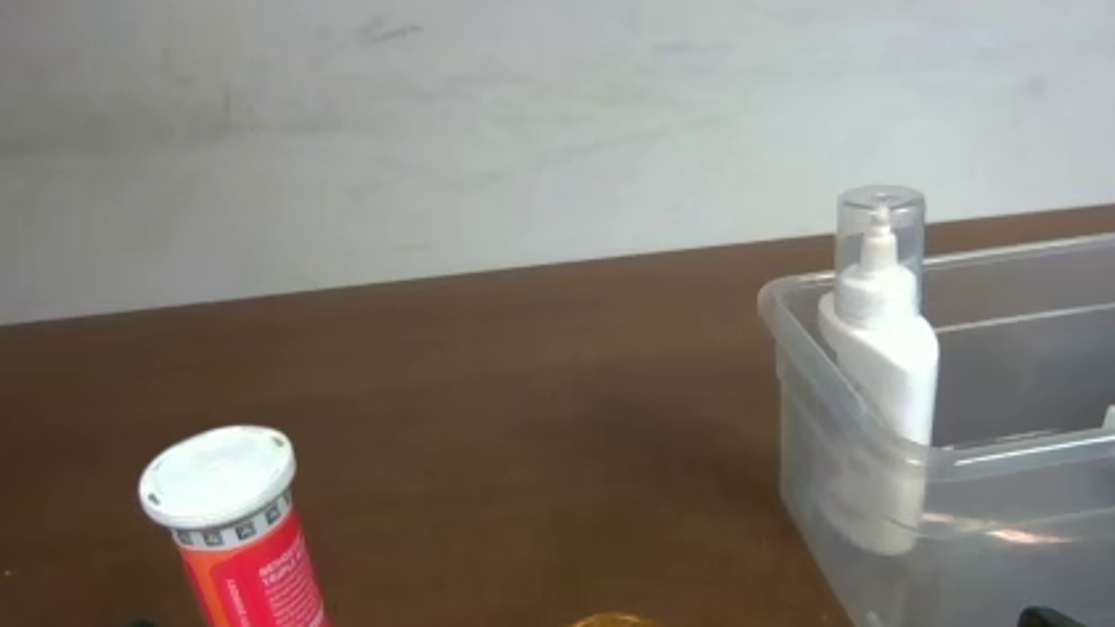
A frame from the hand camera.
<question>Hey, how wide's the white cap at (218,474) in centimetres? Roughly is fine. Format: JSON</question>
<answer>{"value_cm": 3}</answer>
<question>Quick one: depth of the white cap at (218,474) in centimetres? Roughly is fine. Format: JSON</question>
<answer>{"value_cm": 20}</answer>
